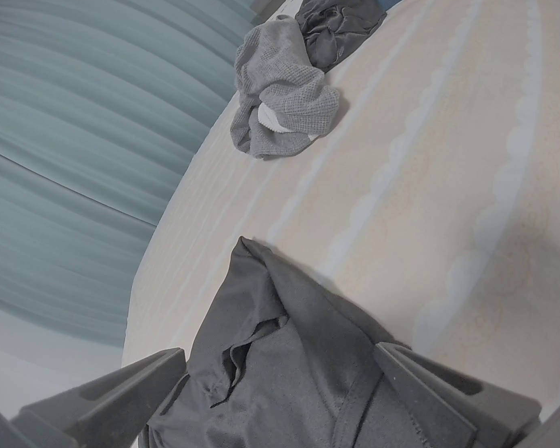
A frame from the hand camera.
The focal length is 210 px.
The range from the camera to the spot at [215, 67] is 43.2 inches.
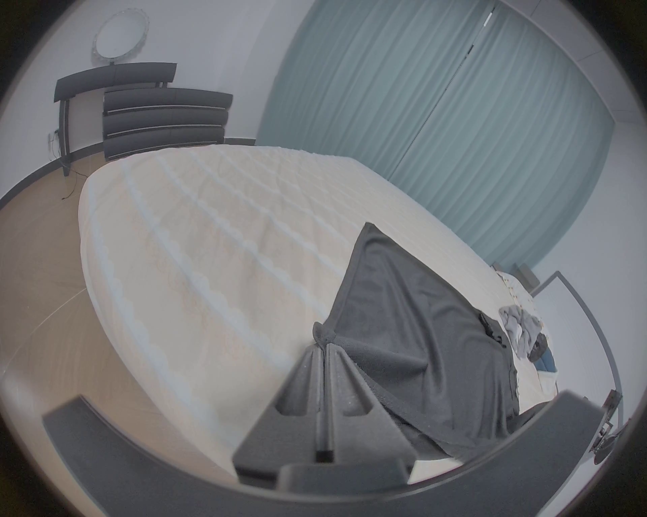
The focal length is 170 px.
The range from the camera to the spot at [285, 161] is 19.8 inches.
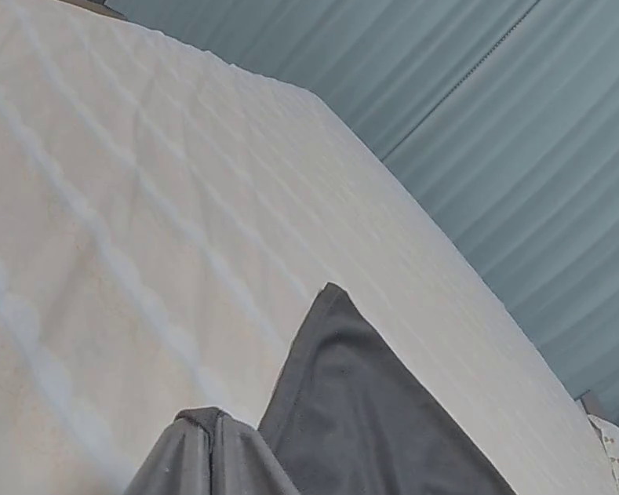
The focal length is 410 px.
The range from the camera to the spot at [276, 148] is 22.6 inches.
